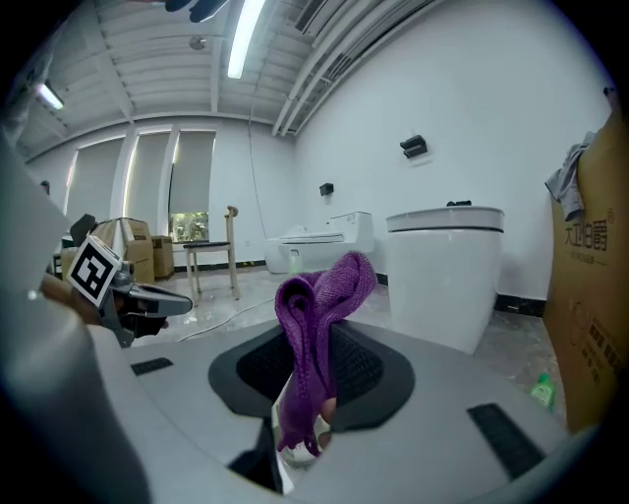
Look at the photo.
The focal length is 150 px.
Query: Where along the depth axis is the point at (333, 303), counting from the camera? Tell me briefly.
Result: Maybe 0.08 m.
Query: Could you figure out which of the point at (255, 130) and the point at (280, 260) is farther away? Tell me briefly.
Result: The point at (255, 130) is further.
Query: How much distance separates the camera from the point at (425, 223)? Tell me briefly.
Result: Maybe 0.27 m.
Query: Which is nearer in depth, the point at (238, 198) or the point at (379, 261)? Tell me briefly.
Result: The closer one is the point at (379, 261).
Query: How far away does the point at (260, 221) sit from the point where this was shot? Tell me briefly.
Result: 2.51 m from the camera.
